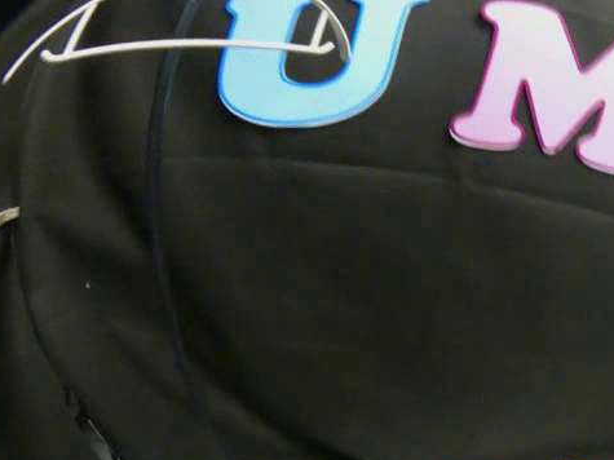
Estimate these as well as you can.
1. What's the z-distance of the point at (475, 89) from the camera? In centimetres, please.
It's about 59.1cm away.
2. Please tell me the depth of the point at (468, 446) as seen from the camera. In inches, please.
About 32.6in from the camera.
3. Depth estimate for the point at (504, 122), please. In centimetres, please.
I'd say 59.8cm.
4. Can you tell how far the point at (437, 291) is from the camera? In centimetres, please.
I'd estimate 71.6cm.
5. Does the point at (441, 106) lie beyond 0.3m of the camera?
yes
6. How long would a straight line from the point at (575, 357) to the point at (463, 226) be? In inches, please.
That's roughly 16.3in.
